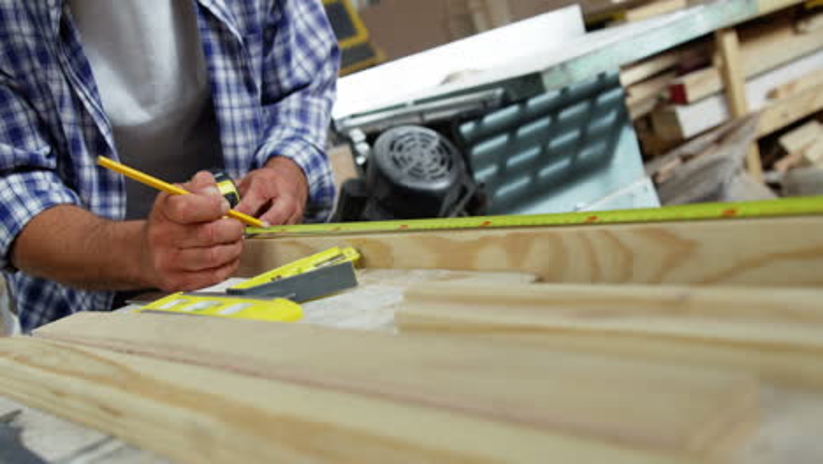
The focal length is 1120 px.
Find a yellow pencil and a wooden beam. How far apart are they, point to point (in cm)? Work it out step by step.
Yellow pencil: pixel (167, 187), depth ≈ 117.6 cm
Wooden beam: pixel (737, 90), depth ≈ 271.4 cm
Difference in the image plane ≈ 108.3 cm
Depth difference = 271.4 - 117.6 = 153.8 cm
Distance = √(difference in the image plane² + depth difference²) = √(108.3² + 153.8²) = 188.1 cm
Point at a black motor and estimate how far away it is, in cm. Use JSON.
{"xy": [410, 180], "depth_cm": 190.5}
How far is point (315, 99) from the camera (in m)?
1.56
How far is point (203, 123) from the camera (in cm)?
151.5
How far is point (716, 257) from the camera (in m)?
0.86
